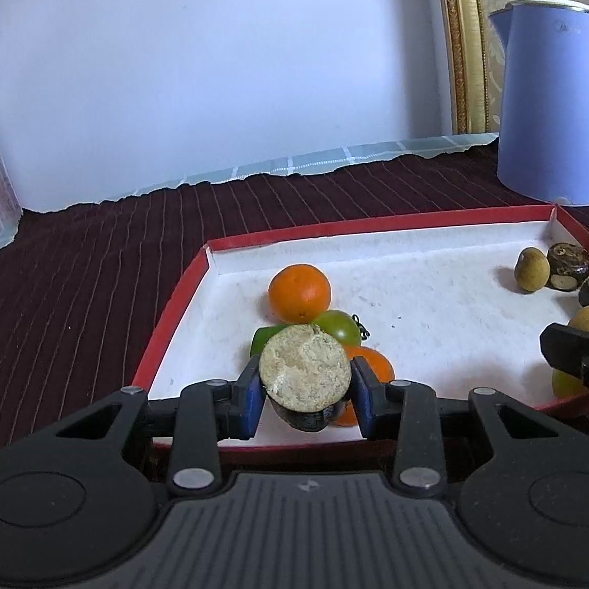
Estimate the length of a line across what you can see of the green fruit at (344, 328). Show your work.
Real size ≈ 2.9 cm
Edges: (321, 313), (361, 340)
Size in pixels = √((361 - 321)² + (340 - 313)²) = 48 px
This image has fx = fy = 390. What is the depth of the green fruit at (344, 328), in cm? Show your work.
Depth = focal length · real size / size in pixels = 390 · 2.9 / 48 = 23.6 cm
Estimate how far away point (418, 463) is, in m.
0.065
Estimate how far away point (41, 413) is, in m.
0.225
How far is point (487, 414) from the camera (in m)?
0.081
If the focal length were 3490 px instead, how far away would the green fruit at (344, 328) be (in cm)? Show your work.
Depth = focal length · real size / size in pixels = 3490 · 2.9 / 48 = 210.9 cm
